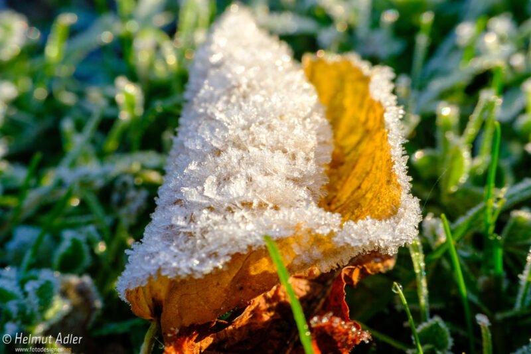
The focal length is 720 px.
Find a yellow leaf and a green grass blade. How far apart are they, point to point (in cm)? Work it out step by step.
Yellow leaf: at (344, 197), depth ≈ 10.9 cm
Green grass blade: at (491, 181), depth ≈ 11.5 cm
Offset in the image plane ≈ 2.4 cm
Depth offset = 11.5 − 10.9 = 0.6 cm
Distance = √(offset in the image plane² + depth offset²) = √(2.4² + 0.6²) = 2.5 cm
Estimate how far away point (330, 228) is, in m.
0.10
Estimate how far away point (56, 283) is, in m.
0.12
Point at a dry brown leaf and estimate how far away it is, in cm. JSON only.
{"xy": [279, 320], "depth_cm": 10.5}
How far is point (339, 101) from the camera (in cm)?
12.8
